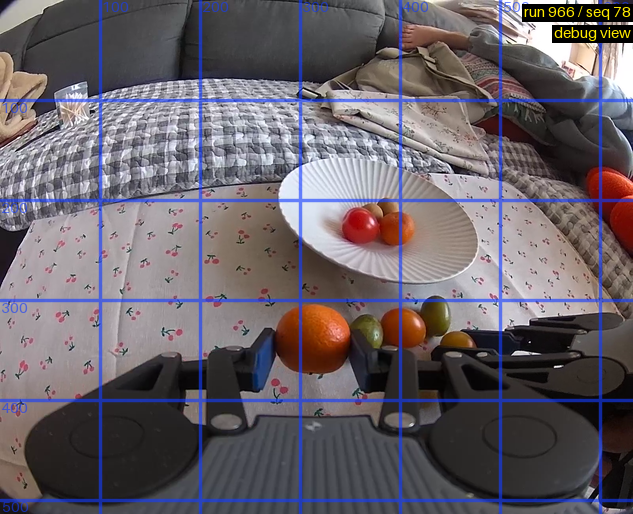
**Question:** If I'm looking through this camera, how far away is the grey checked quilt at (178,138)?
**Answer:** 13.1 inches

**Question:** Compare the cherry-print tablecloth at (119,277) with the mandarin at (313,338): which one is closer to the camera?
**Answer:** the mandarin

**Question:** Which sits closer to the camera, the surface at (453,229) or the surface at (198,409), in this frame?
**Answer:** the surface at (198,409)

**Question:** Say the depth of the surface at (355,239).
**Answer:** 11.3 inches

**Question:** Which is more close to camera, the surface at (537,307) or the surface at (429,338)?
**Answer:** the surface at (429,338)

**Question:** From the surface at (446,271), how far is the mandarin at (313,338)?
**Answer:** 6.5 inches

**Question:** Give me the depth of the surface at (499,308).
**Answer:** 10.3 inches

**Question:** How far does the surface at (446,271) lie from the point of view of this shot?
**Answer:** 9.5 inches

